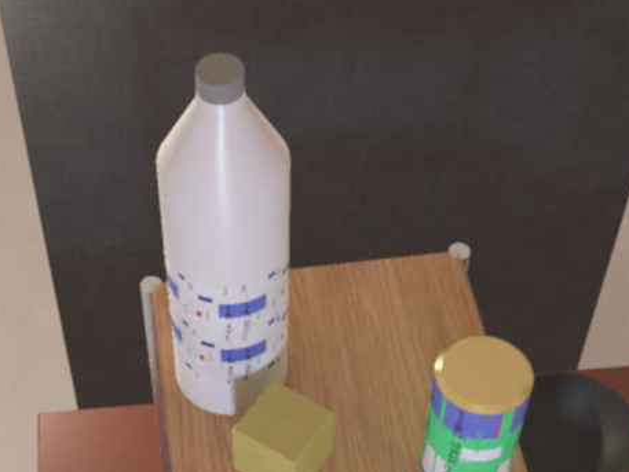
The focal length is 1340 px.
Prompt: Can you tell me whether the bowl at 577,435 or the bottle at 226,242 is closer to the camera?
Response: bottle

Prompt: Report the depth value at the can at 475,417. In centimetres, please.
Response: 90

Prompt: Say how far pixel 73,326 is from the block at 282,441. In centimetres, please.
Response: 92

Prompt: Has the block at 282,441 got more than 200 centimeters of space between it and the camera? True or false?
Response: false

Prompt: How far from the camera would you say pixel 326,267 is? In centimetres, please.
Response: 113

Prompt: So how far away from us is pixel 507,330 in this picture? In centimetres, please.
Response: 195

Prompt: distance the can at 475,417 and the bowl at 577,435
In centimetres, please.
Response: 51

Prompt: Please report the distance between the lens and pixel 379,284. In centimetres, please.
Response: 112

